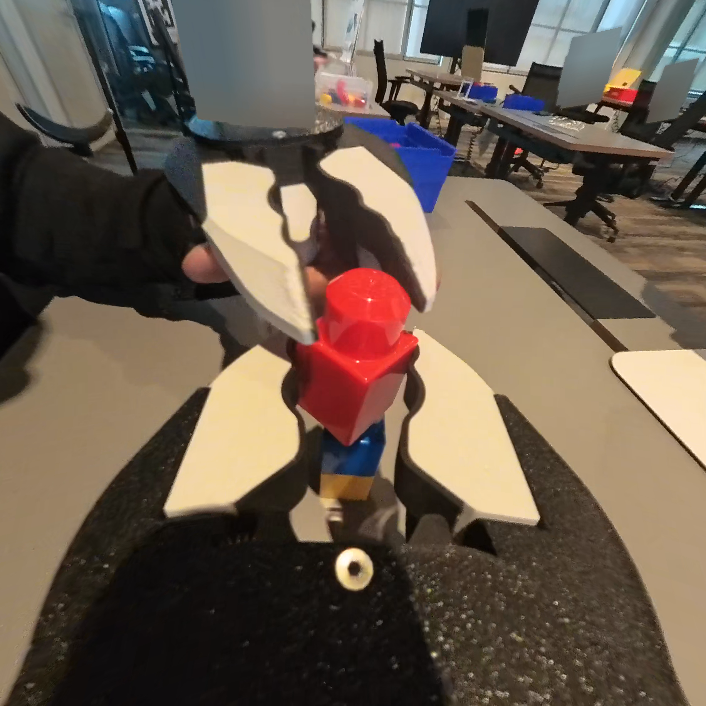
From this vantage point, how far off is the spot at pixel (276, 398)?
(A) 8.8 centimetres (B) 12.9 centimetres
A
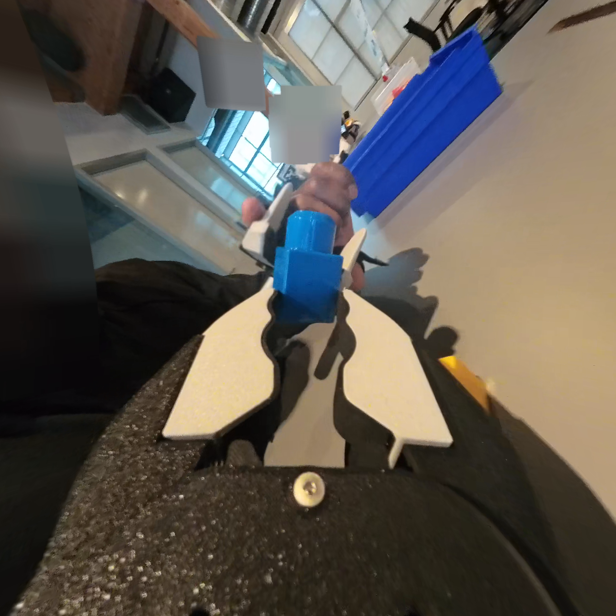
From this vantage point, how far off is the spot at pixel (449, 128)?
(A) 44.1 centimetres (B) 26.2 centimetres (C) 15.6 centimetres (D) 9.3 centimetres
A
